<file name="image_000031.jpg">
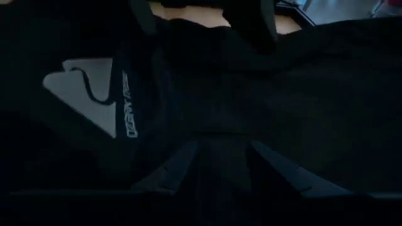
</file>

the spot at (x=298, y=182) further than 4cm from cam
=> yes
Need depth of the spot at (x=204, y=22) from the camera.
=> approximately 38.8cm
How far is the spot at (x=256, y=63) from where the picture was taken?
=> approximately 24.8cm
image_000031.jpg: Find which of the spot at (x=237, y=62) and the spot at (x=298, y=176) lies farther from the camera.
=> the spot at (x=237, y=62)
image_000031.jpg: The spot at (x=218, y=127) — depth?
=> approximately 19.8cm
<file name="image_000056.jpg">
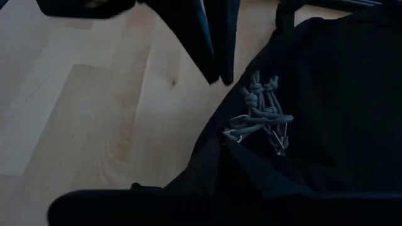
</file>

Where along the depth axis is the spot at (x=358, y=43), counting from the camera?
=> approximately 30.4cm
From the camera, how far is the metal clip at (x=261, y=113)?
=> approximately 15.5cm
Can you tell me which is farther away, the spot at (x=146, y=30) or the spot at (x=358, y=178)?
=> the spot at (x=146, y=30)
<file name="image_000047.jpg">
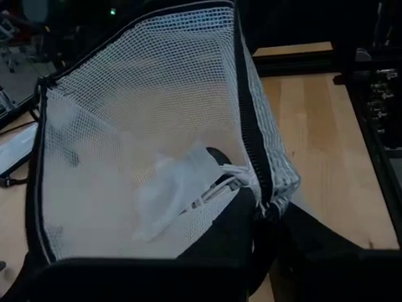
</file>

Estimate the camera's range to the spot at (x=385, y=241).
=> approximately 24.2cm
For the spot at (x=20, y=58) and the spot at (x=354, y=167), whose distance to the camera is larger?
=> the spot at (x=20, y=58)
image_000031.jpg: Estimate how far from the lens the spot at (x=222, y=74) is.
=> approximately 24.2cm
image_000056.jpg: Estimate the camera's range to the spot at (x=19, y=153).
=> approximately 19.0cm
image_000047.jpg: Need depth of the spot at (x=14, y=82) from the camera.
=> approximately 376.4cm
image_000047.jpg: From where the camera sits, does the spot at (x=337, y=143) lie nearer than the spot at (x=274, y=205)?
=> no
